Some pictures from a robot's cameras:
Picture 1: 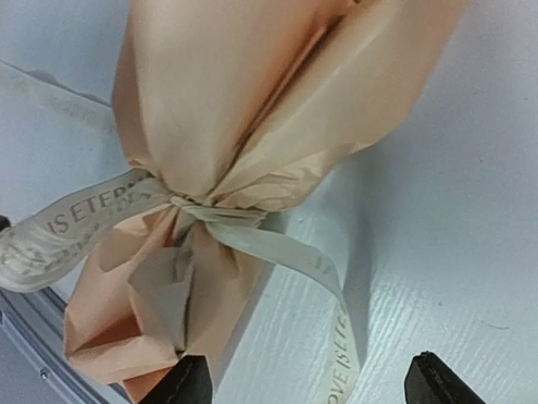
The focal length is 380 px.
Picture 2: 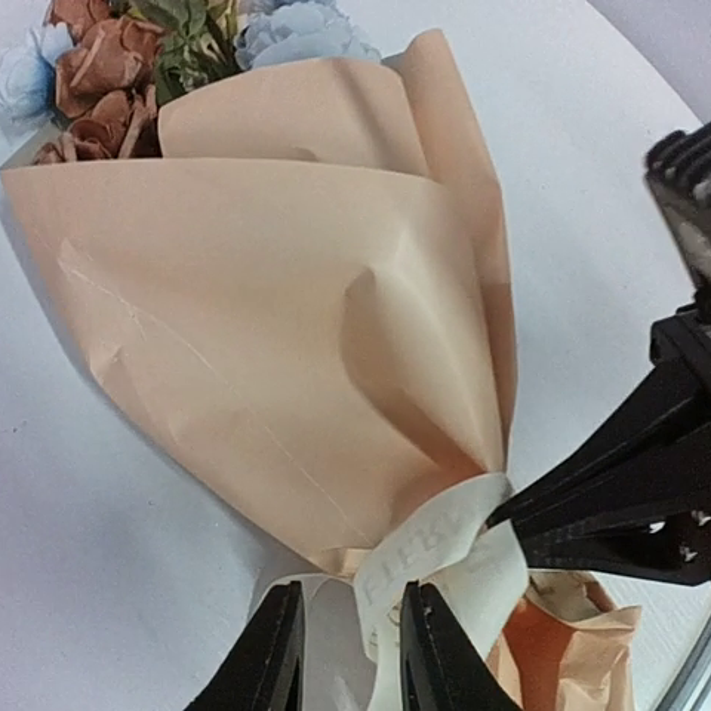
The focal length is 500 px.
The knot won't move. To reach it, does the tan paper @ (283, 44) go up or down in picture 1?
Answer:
down
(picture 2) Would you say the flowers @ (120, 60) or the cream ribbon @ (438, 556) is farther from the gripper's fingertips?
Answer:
the flowers
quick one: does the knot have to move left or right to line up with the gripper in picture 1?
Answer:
right
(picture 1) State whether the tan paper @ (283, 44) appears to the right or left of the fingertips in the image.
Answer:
left
